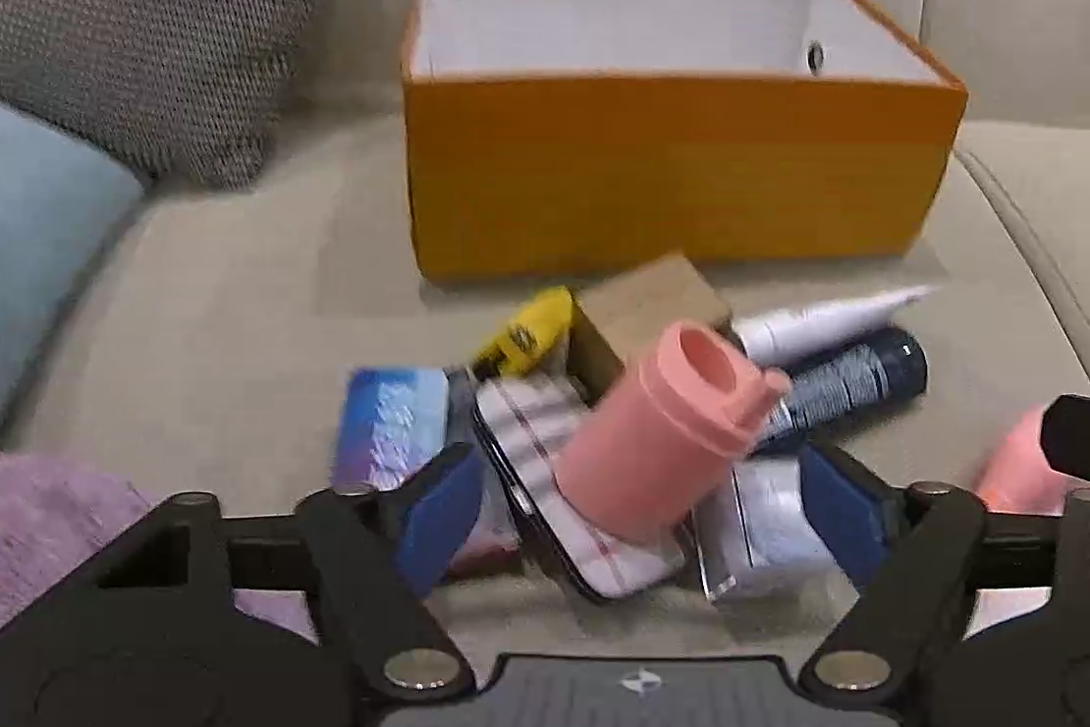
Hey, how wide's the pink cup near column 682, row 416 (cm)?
around 4.6 centimeters

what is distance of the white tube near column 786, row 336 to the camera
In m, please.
around 0.301 meters

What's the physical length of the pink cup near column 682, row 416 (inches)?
around 2.9 inches

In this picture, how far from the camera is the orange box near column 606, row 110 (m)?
around 0.291 meters

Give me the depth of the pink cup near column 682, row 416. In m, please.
around 0.217 meters

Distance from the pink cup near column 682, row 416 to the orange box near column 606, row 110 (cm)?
around 13.3 centimeters

